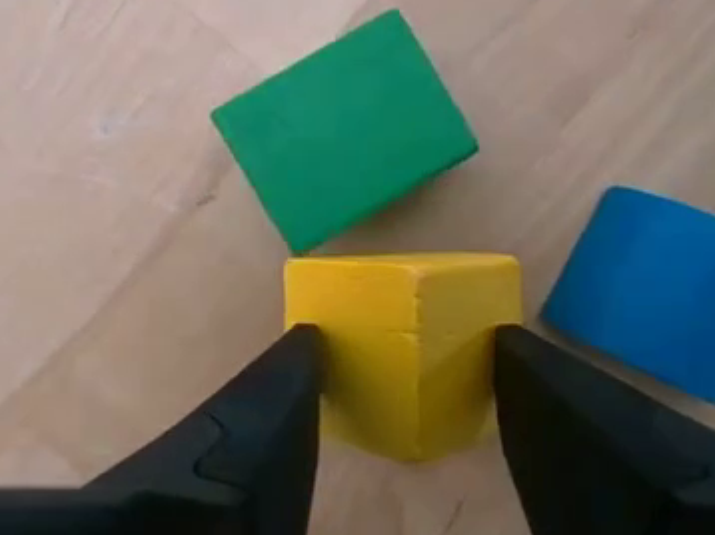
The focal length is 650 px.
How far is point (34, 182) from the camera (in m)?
0.131
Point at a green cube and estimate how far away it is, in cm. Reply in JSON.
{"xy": [346, 130], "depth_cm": 10.6}
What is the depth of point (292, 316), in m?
0.109
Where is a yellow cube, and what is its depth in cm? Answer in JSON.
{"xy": [408, 310], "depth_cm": 9.2}
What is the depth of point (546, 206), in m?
0.126
